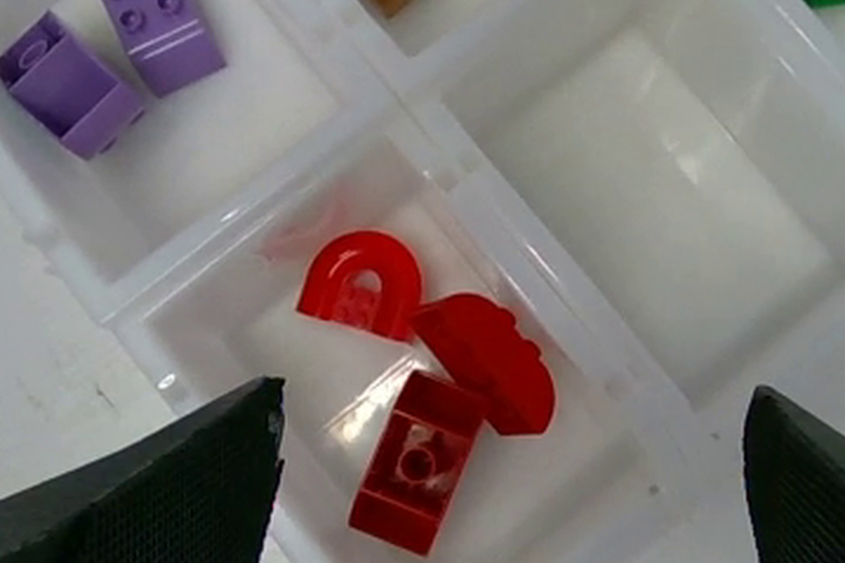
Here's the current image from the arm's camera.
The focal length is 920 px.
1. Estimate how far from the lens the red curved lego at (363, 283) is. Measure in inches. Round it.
about 15 in
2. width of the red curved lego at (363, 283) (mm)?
about 47 mm
